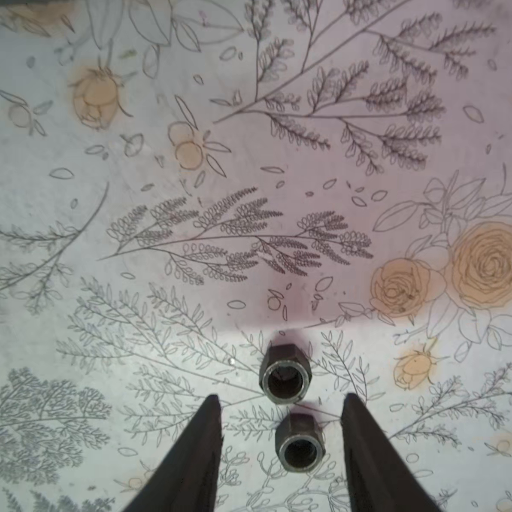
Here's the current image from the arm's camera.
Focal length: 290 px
Query: How far must you still advance to be level with the hex nut at pixel (285, 375)? [cm] Return JSON.
Result: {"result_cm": 3.2}
Query: Sideways move to line up with the hex nut at pixel (285, 375), please. [cm] Return JSON. Positive means right.
Result: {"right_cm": 0.3}
